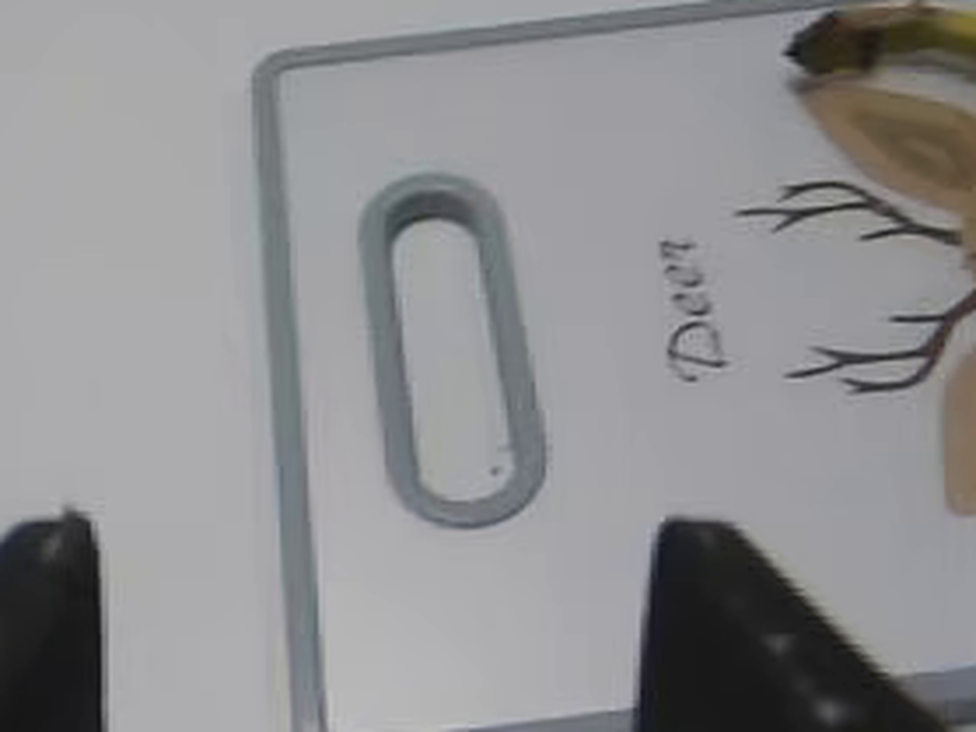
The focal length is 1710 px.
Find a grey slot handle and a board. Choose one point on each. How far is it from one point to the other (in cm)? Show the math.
Grey slot handle: at (418, 197), depth: about 48.5 cm
Board: at (729, 313), depth: about 45.1 cm
Gap across the image: about 8.6 cm
Depth gap = 48.5 - 45.1 = 3.4 cm
Straight-line distance = sqrt(gap across the image^2 + depth gap^2) = sqrt(8.6^2 + 3.4^2) = 9.2 cm
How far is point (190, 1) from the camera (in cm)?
55.3
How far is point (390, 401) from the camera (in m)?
0.439
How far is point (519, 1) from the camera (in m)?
0.541
